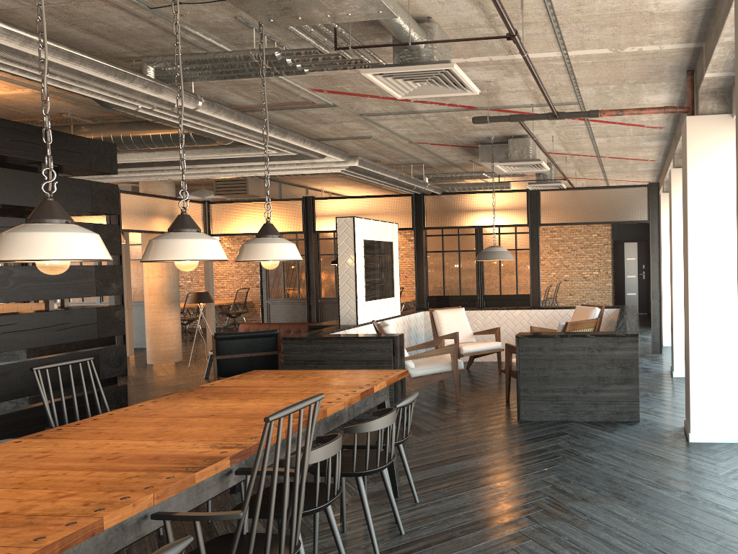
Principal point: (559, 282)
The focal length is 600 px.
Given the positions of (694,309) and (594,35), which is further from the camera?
(694,309)

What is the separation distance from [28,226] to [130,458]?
3.05 ft

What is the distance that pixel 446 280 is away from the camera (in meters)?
11.2

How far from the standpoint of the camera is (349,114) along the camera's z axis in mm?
6237

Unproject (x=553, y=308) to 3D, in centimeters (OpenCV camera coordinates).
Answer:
(-9, 39, 915)

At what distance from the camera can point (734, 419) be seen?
491cm

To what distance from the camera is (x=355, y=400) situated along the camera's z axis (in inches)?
133

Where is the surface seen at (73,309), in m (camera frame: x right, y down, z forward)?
(-4.28, 0.24, 5.28)

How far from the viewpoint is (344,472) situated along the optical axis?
305 centimetres

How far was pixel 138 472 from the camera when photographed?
2.15 metres

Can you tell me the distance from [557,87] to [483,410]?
10.7 ft

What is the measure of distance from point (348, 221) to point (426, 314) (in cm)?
263

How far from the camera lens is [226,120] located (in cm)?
478

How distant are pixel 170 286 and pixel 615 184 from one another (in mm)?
8277

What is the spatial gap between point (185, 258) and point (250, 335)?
479 centimetres

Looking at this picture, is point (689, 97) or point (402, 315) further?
point (402, 315)

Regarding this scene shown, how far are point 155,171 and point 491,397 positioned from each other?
4.96 m

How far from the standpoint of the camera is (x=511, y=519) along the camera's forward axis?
11.6 feet

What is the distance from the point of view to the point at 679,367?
25.3 ft

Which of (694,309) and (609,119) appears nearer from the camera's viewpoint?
(694,309)

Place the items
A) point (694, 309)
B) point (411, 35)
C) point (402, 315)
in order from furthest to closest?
1. point (402, 315)
2. point (694, 309)
3. point (411, 35)

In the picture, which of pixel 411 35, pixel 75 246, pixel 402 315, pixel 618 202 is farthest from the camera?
pixel 618 202

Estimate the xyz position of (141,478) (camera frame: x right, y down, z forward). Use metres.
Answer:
(-1.46, 0.68, 2.09)
